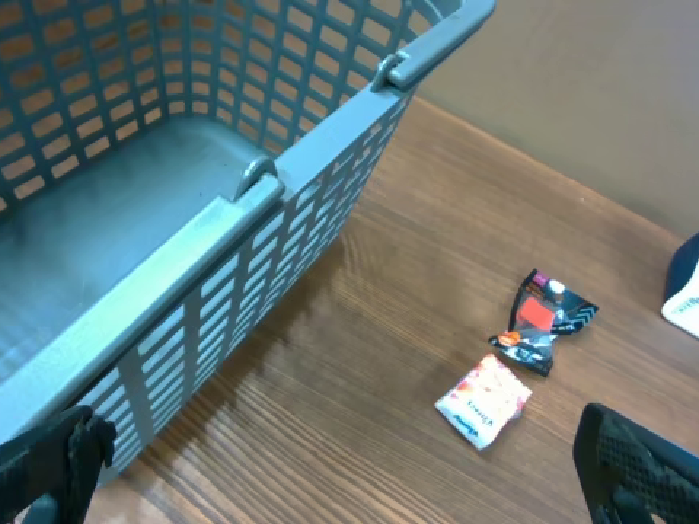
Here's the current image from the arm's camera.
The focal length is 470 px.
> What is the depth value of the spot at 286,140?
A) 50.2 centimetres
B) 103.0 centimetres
A)
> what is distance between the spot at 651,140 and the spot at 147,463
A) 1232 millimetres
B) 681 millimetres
B)
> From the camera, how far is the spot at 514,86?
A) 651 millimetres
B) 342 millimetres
A)
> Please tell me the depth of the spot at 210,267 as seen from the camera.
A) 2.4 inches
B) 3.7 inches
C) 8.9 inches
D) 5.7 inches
D)
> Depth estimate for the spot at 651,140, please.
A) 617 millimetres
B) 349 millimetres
A)
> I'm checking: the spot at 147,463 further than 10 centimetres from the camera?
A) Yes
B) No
A)
